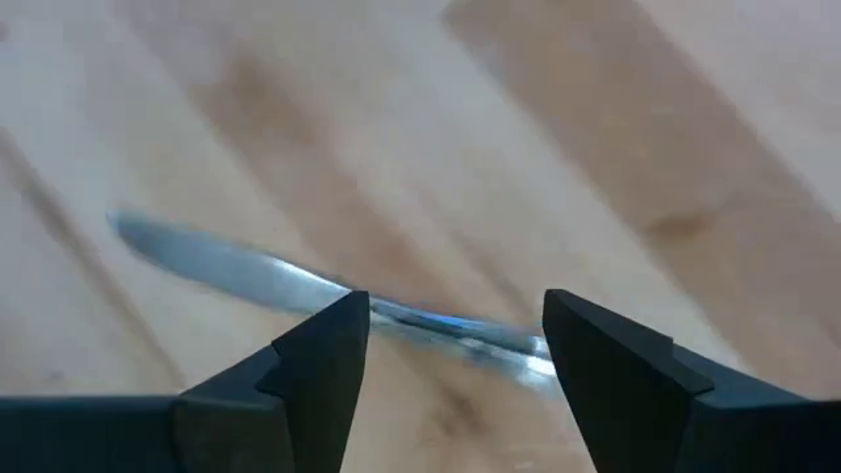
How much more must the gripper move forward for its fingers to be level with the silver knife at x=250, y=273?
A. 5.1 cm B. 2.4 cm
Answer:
A
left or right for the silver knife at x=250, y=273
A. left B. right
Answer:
A
